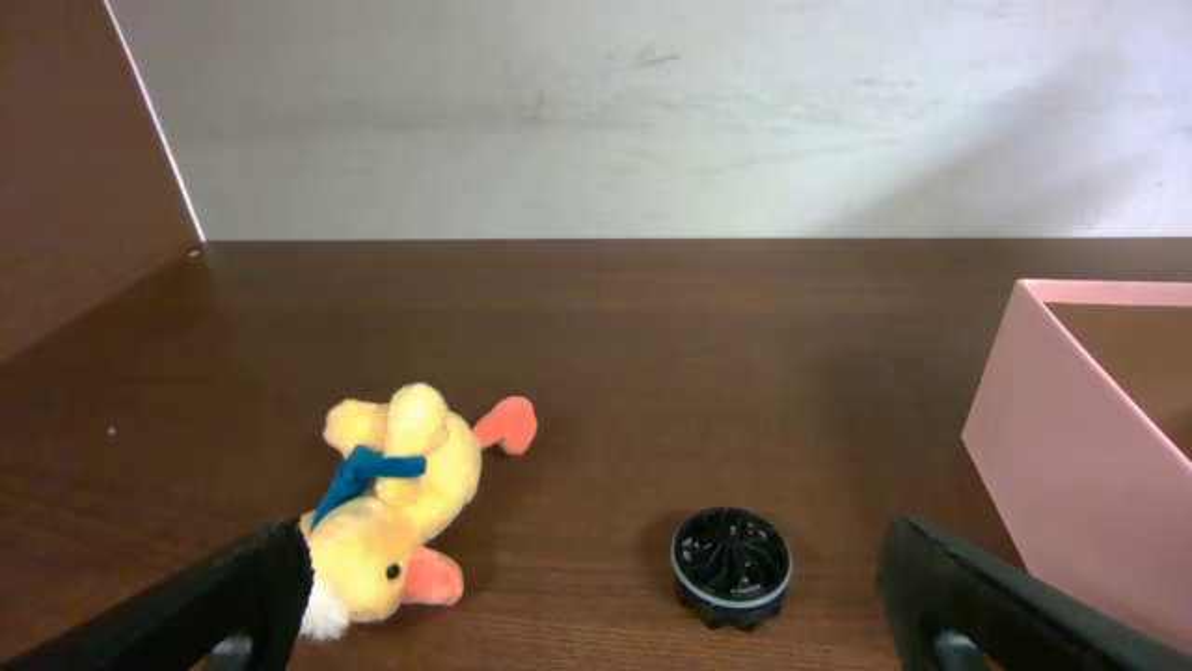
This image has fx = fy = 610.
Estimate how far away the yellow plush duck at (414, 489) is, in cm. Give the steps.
Actual size ≈ 9.8 cm
Opposite edges: (384, 617), (438, 394)
Size in the image = √((438 − 384)² + (617 − 394)²) = 229 px
Depth = focal length × actual size / size in the image = 610 × 9.8 / 229 = 26.1 cm
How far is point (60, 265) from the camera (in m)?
0.536
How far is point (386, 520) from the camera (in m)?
0.257
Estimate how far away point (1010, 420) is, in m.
0.288
